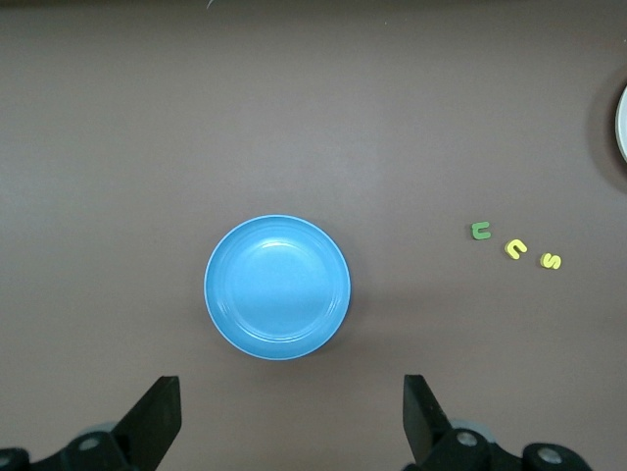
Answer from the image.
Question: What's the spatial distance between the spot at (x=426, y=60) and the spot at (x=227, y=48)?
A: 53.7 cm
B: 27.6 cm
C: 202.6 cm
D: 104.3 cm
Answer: B

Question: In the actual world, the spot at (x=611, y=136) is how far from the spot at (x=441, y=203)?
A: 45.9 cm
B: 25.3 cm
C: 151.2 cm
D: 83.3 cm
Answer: B

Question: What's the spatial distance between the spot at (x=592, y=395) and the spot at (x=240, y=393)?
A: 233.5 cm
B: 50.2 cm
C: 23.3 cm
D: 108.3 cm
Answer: B

